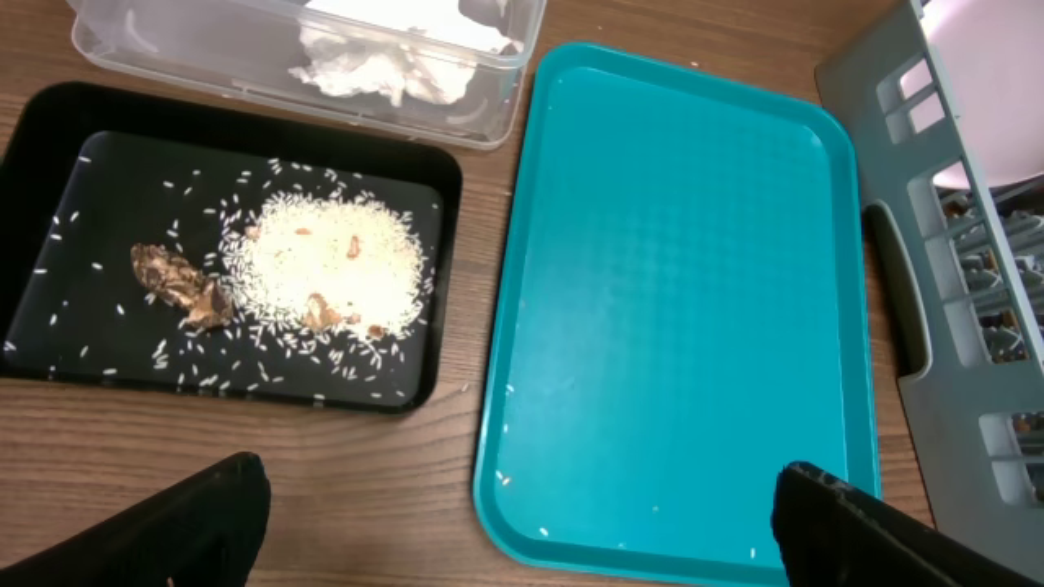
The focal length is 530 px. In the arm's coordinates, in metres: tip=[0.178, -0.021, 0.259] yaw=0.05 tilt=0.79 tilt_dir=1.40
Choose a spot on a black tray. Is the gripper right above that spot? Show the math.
Black tray: pixel (147, 137)
Spot straight below the gripper: (430, 468)
Error right in the picture: about -0.208 m
Error up in the picture: about 0.216 m
Picture right, in the arm's axes = (cos(yaw), sin(yaw)) = (cos(0.05), sin(0.05)) = (0.999, 0.050)
Picture up, in the arm's axes = (-sin(yaw), cos(yaw)) = (-0.050, 0.999)
Move = error right * picture right + error up * picture up = -0.208 * (0.999, 0.050) + 0.216 * (-0.050, 0.999) = (-0.219, 0.205) m
Target = tip + move = (0.178, -0.021) + (-0.219, 0.205) = (-0.041, 0.184) m
Length of the move = sqrt((-0.219)^2 + 0.205^2) = 0.300 m
Lined up (within 0.02 m)? 0.300 >= 0.02, so no
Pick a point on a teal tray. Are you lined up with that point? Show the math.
Teal tray: pixel (679, 353)
Spot straight below the gripper: (430, 468)
Error right in the picture: about 0.183 m
Error up in the picture: about 0.086 m
Picture right, in the arm's axes = (cos(yaw), sin(yaw)) = (cos(0.05), sin(0.05)) = (0.999, 0.050)
Picture up, in the arm's axes = (-sin(yaw), cos(yaw)) = (-0.050, 0.999)
Move = error right * picture right + error up * picture up = 0.183 * (0.999, 0.050) + 0.086 * (-0.050, 0.999) = (0.179, 0.095) m
Target = tip + move = (0.178, -0.021) + (0.179, 0.095) = (0.357, 0.074) m
Length of the move = sqrt(0.179^2 + 0.095^2) = 0.203 m
Lined up (within 0.02 m)? 0.203 >= 0.02, so no
